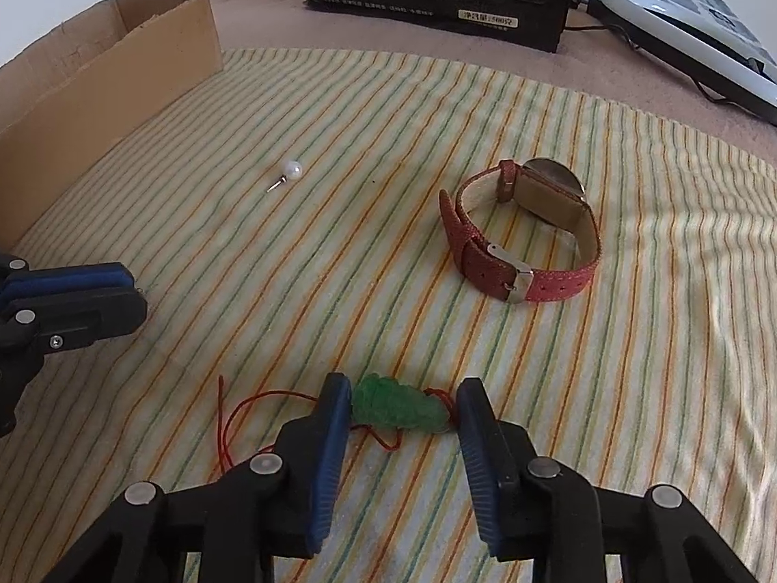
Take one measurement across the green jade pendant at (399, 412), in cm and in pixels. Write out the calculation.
Physical size ≈ 1.3 cm
Opposite edges: (398, 428), (403, 385)
Size in pixels = √((403 - 398)² + (428 - 385)²) = 43 px
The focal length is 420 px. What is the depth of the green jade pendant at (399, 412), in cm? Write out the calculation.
Distance = focal length × physical size / size in pixels = 420 × 1.3 / 43 = 12.7 cm
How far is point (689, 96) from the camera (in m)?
0.253
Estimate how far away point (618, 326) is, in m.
0.138
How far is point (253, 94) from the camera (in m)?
0.228
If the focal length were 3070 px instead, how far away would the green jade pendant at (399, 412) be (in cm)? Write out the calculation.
Distance = focal length × physical size / size in pixels = 3070 × 1.3 / 43 = 92.8 cm
